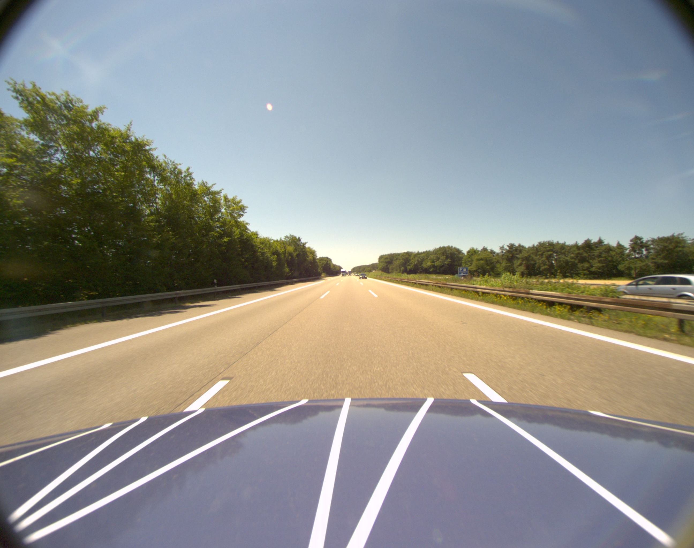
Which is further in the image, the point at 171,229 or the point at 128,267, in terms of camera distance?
the point at 171,229

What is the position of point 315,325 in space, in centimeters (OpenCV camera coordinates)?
(-105, 157, 789)

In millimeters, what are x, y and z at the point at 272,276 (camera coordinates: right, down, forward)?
(-10304, -47, 32910)

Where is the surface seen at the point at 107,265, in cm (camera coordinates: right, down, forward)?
(-1091, -51, 1104)

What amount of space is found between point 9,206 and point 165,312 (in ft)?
19.4

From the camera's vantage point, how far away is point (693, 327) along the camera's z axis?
480cm

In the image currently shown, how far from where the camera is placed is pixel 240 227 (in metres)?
28.5

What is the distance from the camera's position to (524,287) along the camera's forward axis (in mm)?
10126

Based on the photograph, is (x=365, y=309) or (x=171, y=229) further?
(x=171, y=229)

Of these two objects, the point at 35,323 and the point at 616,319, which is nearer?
the point at 616,319

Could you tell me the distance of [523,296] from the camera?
9.70 metres

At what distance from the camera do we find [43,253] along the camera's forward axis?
28.8 ft

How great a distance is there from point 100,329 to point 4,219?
4487 mm

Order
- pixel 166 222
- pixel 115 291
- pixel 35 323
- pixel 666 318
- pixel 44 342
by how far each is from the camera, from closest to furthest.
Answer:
pixel 666 318 < pixel 44 342 < pixel 35 323 < pixel 115 291 < pixel 166 222

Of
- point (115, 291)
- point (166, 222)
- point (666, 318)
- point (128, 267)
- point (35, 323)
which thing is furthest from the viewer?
point (166, 222)

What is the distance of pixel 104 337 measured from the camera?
7086 millimetres

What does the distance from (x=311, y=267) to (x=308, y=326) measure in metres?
61.0

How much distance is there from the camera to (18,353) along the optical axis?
5653 millimetres

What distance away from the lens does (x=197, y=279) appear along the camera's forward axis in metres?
17.4

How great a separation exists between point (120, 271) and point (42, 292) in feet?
10.4

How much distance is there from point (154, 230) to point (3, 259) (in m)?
7.07

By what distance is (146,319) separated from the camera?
32.4 ft

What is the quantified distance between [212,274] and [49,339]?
539 inches
